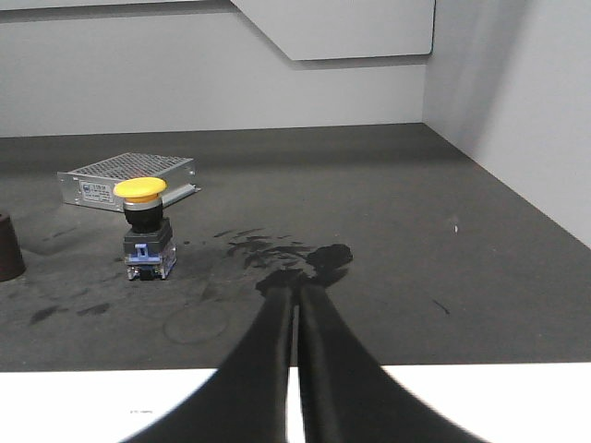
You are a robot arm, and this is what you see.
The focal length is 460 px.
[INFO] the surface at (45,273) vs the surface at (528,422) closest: the surface at (528,422)
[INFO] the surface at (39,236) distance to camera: 464 millimetres
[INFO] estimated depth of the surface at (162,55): 901 millimetres
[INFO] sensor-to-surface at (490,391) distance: 216 millimetres
